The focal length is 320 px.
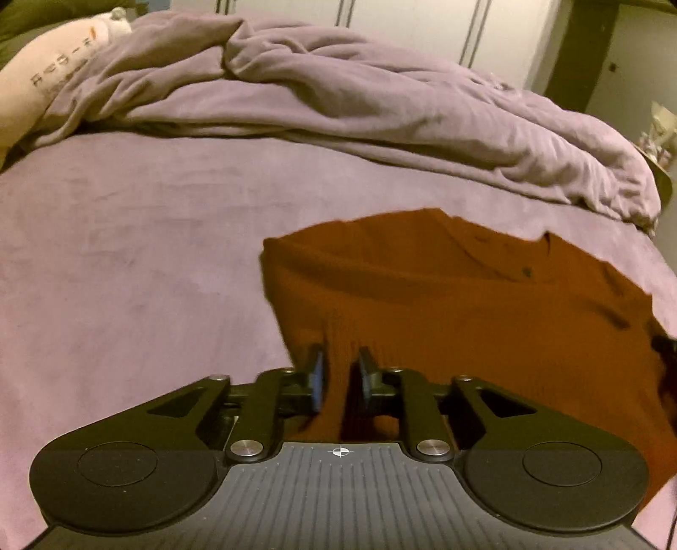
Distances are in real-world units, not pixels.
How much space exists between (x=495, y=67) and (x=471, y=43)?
225 mm

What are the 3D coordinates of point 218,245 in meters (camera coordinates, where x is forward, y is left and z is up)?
(0.250, 0.101, 0.029)

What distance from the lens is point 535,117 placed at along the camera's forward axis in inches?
20.27

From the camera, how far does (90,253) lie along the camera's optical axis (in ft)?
0.702

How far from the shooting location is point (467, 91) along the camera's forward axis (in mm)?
534

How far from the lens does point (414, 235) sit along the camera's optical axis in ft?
0.926

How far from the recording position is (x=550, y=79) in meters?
2.572

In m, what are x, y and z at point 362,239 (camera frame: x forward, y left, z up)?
(0.265, -0.019, 0.034)

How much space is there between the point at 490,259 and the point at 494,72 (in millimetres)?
2054

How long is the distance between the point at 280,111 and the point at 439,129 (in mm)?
235

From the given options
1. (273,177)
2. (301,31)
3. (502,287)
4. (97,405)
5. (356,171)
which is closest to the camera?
(97,405)

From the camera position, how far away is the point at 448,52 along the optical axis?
1542 mm

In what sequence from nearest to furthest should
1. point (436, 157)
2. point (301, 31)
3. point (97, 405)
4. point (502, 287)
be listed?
point (97, 405) → point (502, 287) → point (436, 157) → point (301, 31)

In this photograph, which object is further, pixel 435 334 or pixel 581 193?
pixel 581 193

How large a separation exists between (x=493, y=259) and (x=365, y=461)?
0.894ft

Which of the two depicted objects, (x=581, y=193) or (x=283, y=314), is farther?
(x=581, y=193)

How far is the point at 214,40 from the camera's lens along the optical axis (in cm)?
40.9

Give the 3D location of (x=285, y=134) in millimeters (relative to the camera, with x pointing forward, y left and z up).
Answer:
(420, 78, 209)

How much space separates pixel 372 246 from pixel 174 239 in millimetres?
170

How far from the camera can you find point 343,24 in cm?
149.6

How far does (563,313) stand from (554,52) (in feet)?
13.662

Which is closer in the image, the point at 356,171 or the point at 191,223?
the point at 191,223

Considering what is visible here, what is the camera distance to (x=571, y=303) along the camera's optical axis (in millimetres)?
251
